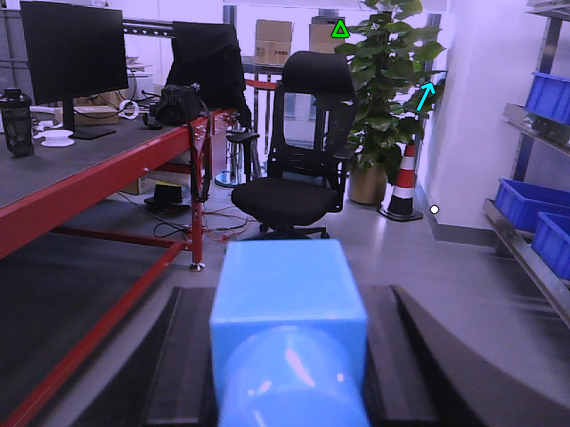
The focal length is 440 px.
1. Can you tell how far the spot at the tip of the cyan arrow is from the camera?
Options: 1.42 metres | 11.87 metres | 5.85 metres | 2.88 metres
2.88 metres
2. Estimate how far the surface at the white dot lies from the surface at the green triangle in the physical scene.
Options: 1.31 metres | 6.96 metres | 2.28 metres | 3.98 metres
1.31 metres
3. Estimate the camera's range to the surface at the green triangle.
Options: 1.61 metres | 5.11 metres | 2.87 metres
2.87 metres
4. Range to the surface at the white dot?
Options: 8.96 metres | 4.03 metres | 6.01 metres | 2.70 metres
2.70 metres
